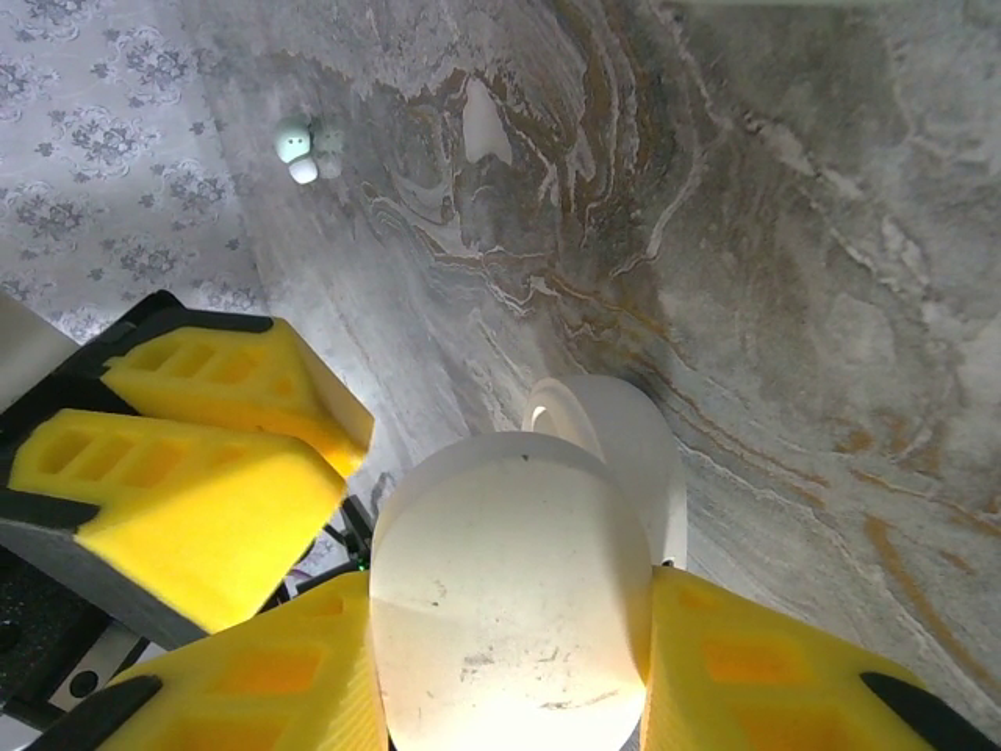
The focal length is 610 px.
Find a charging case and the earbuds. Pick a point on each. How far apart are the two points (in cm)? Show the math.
Charging case: pixel (509, 610), depth ≈ 8.0 cm
Earbuds: pixel (294, 146), depth ≈ 26.2 cm
Difference across the image ≈ 15.8 cm
Depth difference = 26.2 - 8.0 = 18.2 cm
Total distance = sqrt(difference across the image^2 + depth difference^2) = sqrt(15.8^2 + 18.2^2) = 24.1 cm
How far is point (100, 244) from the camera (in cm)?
59.2
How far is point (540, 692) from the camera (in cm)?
8.3
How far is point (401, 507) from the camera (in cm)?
7.9
